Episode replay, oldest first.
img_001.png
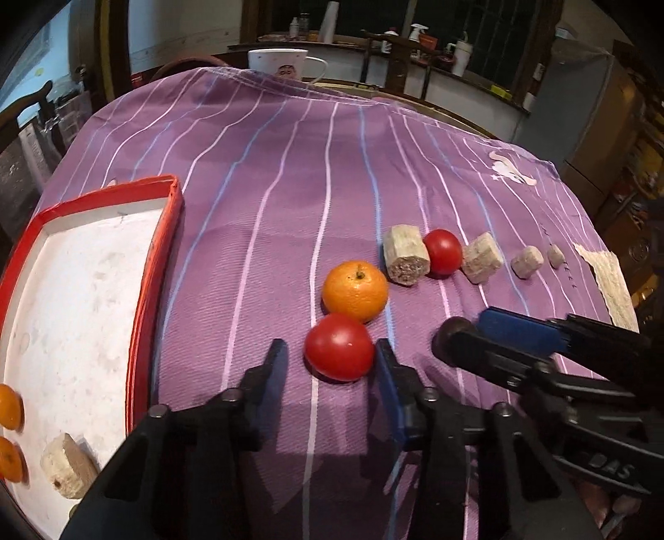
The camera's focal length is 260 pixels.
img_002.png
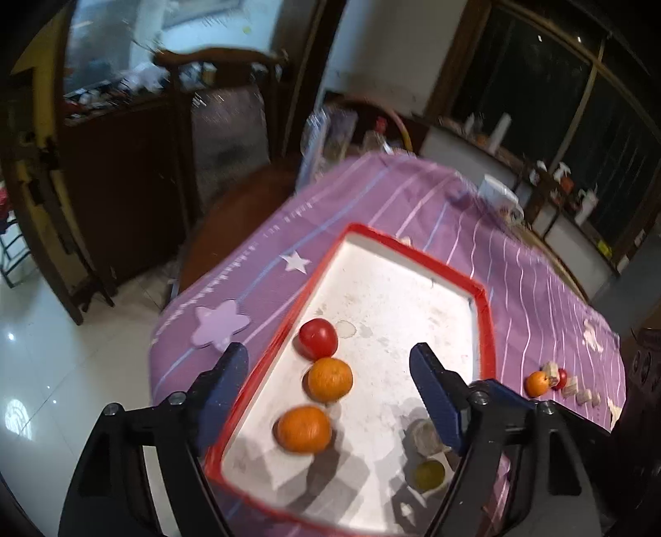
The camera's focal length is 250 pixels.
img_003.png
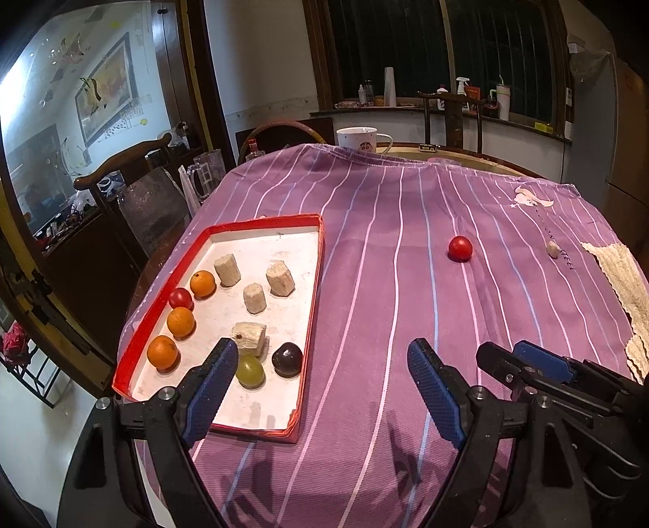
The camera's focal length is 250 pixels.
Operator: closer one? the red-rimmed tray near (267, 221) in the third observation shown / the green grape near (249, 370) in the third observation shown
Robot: the green grape
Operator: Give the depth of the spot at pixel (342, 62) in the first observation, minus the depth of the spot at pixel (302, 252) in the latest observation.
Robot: 71.0cm
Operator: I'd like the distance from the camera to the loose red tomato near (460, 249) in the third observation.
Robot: 28.1cm
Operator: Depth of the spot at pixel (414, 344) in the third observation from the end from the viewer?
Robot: 14.0cm
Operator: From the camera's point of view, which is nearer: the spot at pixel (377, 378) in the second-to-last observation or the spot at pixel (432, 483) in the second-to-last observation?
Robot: the spot at pixel (432, 483) in the second-to-last observation
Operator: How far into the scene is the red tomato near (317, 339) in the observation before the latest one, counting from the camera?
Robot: 19.4cm
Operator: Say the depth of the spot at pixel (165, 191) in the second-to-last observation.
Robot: 86.4cm
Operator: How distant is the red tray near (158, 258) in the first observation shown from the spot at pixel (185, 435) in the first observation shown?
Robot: 9.8cm
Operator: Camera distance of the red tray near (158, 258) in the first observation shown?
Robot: 11.9cm
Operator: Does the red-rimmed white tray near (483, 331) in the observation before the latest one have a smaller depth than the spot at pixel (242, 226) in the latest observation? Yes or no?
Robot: yes
